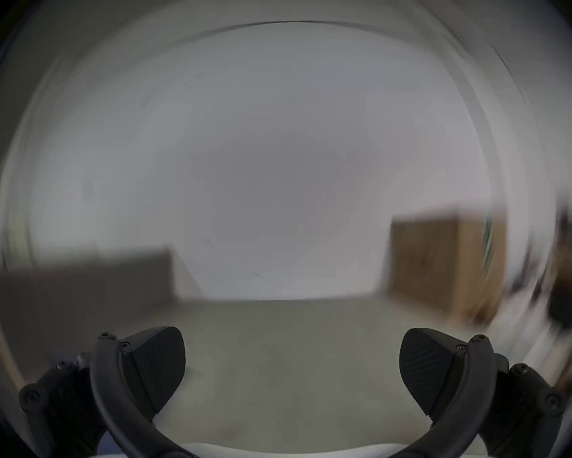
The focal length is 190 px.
**Estimate the distance from the camera to the spot at pixel column 371, row 132. Reply in plain English.**
1.23 m.

**How far does the spot at pixel column 458, row 231 lie from the point of view of this shot? Reply in plain English.**
Estimated at 0.62 m.

**Looking at this photo, what's the depth of the spot at pixel column 348, row 196? Reply in plain English.**
About 1.23 m from the camera.

**How far is the spot at pixel column 414, row 111 located from the spot at pixel column 458, row 231? Reply in plain English.**
It's about 1.26 m.

**Give the depth of the spot at pixel column 399, row 146 relative to the camera. Reply in plain English.**
I'd say 1.24 m.

**please estimate depth for the spot at pixel column 269, row 116
Reply in plain English.**
I'd estimate 1.22 m.

